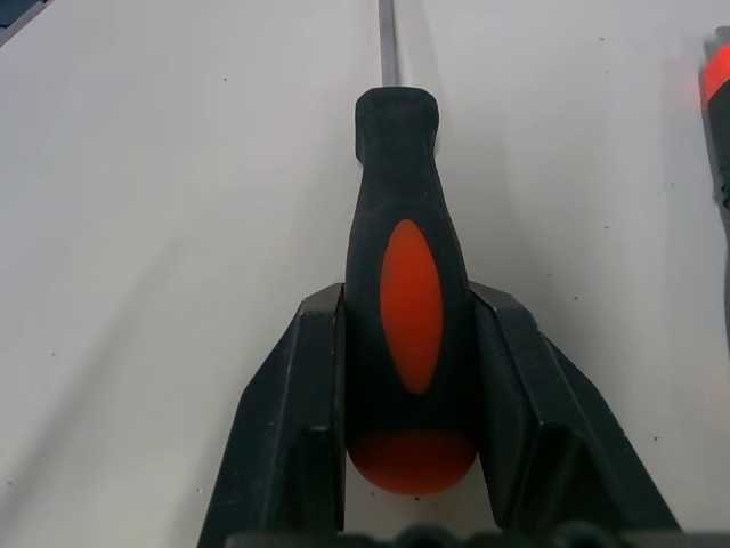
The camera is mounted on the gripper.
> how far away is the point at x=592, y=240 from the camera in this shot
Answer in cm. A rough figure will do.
13 centimeters
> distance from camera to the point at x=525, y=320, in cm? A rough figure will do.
7 centimeters
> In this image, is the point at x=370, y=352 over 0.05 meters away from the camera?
yep
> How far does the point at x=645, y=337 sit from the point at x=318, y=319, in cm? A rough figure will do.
9 centimeters
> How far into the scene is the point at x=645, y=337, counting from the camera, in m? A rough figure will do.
0.11 meters
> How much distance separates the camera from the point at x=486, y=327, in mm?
73 millimeters
